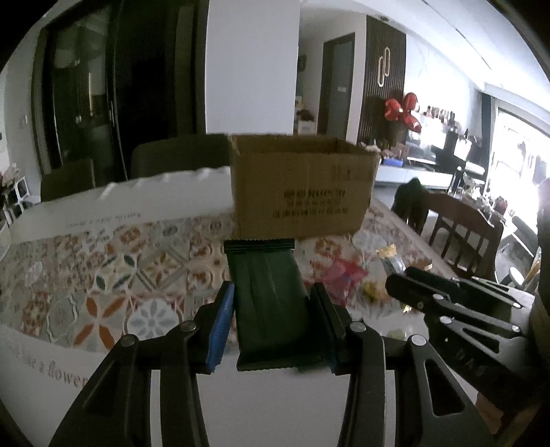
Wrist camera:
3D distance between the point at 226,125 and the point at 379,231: 121.0 centimeters.
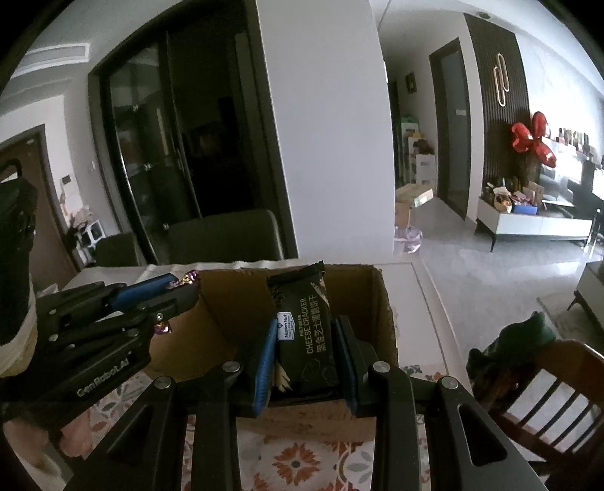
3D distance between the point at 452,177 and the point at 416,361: 305.3 centimeters.
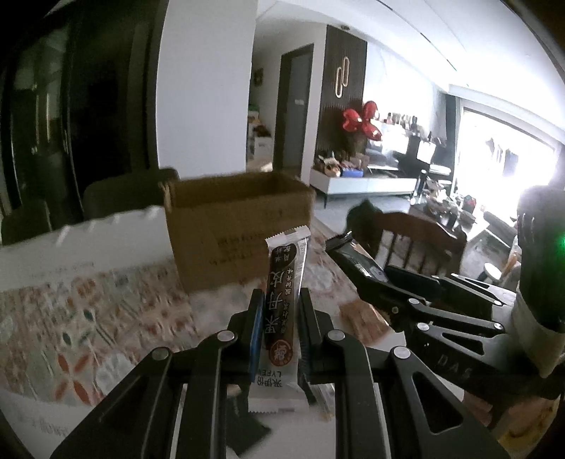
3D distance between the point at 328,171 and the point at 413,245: 187.9 centimeters.
